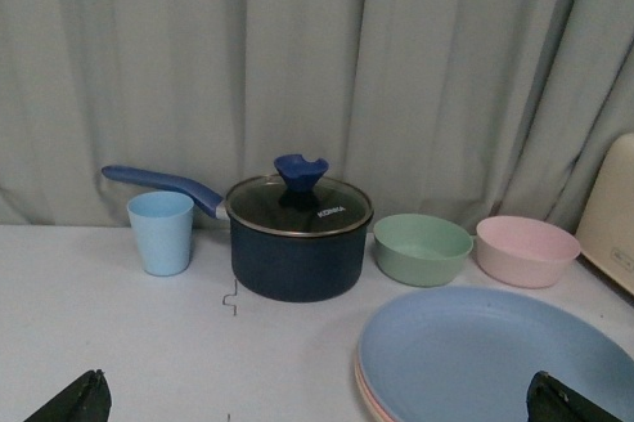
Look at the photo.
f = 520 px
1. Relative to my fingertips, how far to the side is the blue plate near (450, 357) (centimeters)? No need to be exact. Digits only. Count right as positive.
17
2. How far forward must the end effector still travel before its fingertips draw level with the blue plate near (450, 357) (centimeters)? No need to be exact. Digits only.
30
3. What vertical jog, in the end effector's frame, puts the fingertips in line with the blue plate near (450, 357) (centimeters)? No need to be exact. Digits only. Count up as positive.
-25
